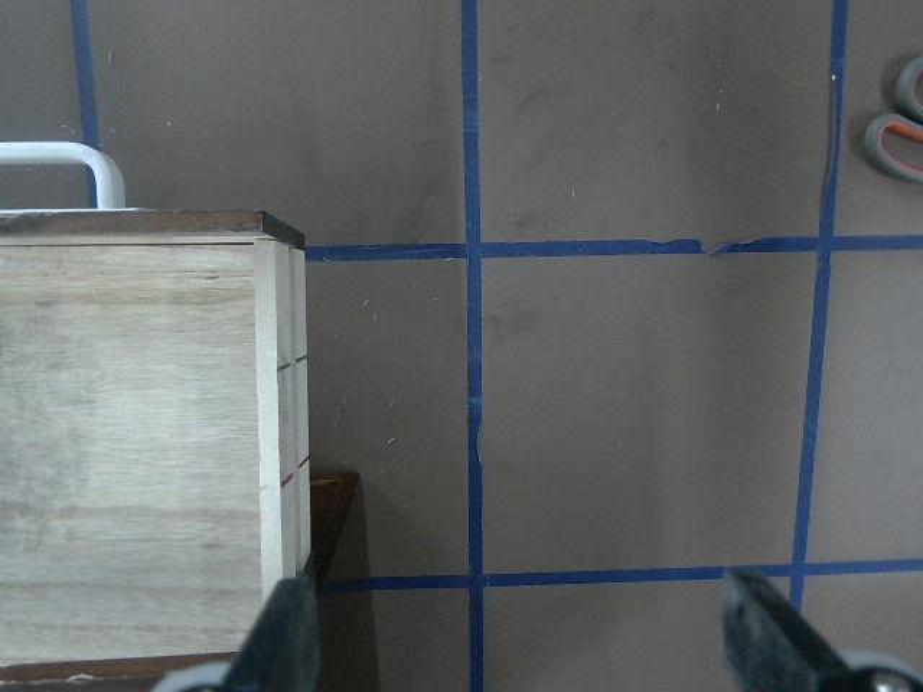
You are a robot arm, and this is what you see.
[request] During a left-to-right gripper sweep in the camera's view, is the white handle near (x=72, y=150) reached before or after the gripper's present spot?
[reply] Before
[request] If the camera pans left, does the white handle near (x=72, y=150) leave the frame later or earlier than whatever is at the centre right now?
[reply] Later
[request] Suppose the scissors near (x=886, y=165) gets bumped leftward in the photo. Does that move it toward the centre?
[reply] Yes
[request] Should the camera swing left or right to carry the scissors near (x=886, y=165) away from the centre of the view?
[reply] Left
